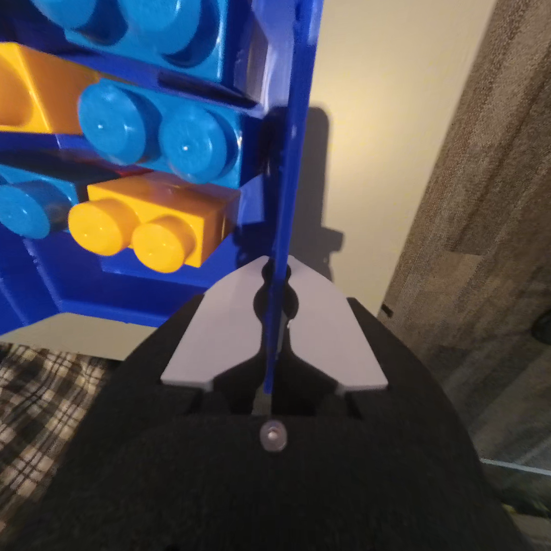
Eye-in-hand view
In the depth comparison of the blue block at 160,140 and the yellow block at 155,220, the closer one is the blue block.
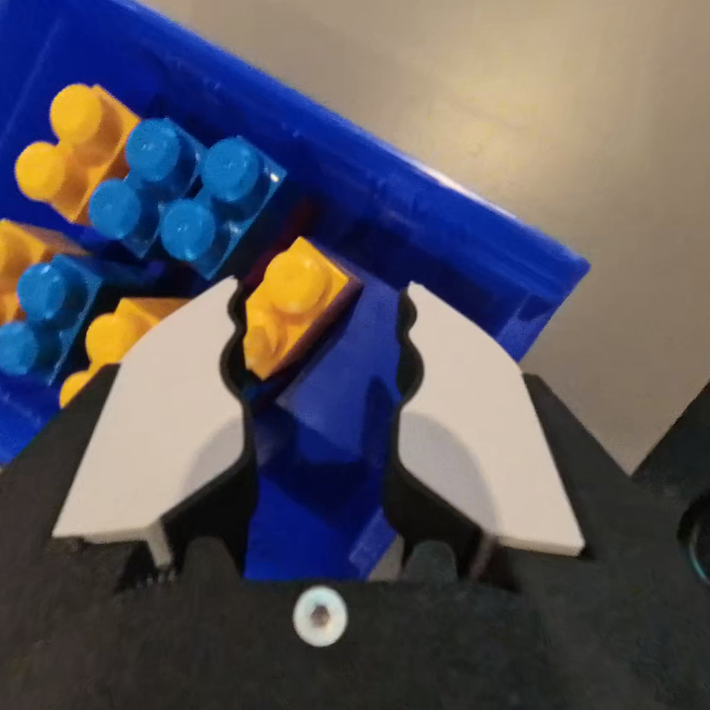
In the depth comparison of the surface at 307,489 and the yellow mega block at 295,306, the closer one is the yellow mega block at 295,306.
